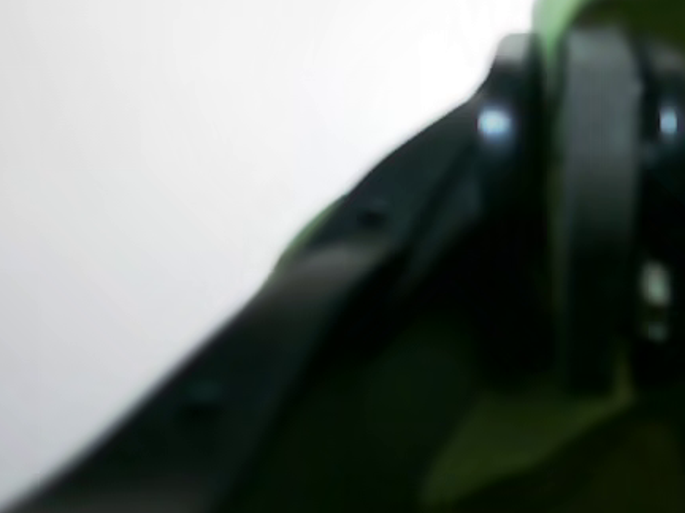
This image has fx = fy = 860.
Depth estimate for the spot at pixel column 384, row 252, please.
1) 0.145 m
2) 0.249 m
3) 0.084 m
3
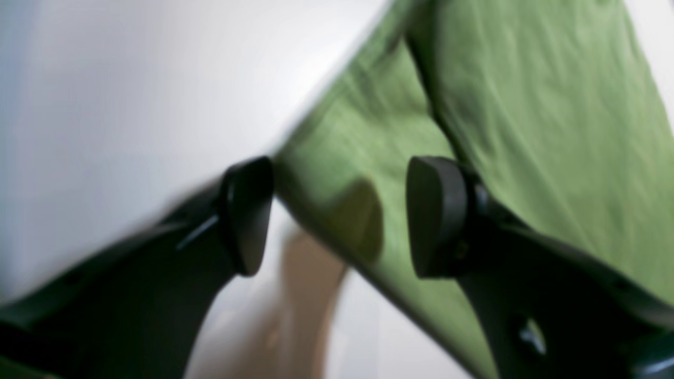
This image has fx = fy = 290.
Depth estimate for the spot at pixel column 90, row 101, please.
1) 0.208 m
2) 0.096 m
2
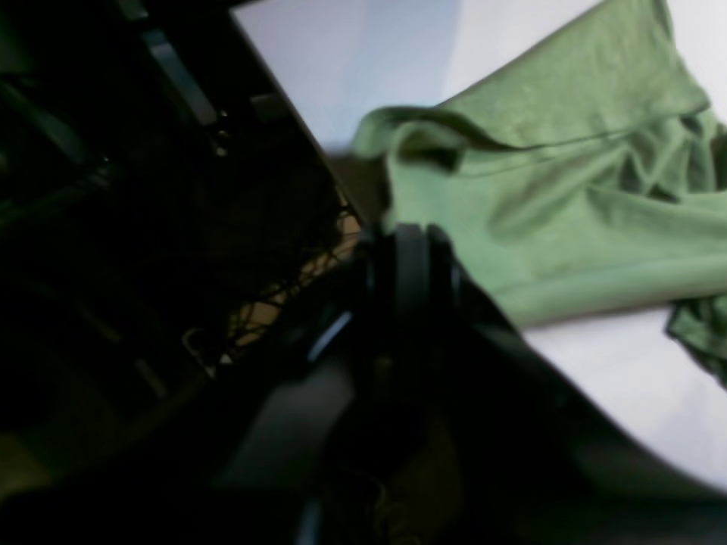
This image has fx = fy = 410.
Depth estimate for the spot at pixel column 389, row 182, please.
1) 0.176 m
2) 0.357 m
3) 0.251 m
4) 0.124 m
3
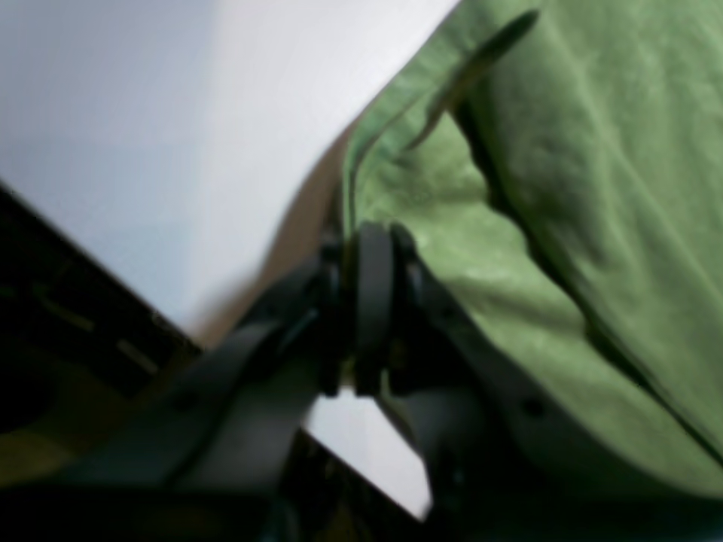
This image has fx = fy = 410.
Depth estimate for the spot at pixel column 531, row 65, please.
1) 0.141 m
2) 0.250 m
1
